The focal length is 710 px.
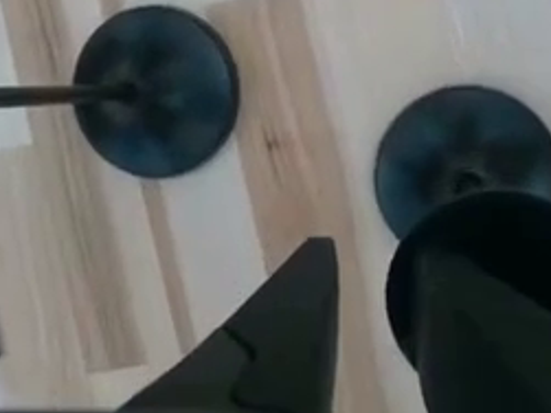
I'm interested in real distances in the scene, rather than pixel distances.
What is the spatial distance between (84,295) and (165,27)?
11.5 centimetres

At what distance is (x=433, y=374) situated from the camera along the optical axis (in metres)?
0.087

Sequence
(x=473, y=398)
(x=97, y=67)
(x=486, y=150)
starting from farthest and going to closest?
(x=97, y=67) → (x=486, y=150) → (x=473, y=398)

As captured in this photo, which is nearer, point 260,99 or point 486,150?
point 486,150

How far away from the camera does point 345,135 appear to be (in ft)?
0.882

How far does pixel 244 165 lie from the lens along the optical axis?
27.9 centimetres

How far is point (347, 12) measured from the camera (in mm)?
262

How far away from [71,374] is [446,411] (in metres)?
0.253

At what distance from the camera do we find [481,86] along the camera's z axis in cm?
25.5

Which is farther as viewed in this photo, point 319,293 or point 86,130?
point 86,130

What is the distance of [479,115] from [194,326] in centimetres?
13.9

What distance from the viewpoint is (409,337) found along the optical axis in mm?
102

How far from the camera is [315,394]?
0.216 ft

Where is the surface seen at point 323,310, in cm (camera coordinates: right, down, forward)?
(0.5, 1.1, 8.0)

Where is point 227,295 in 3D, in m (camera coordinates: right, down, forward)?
(-0.019, 0.035, 0.289)

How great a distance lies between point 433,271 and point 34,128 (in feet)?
0.791

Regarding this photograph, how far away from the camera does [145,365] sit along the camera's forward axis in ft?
0.989
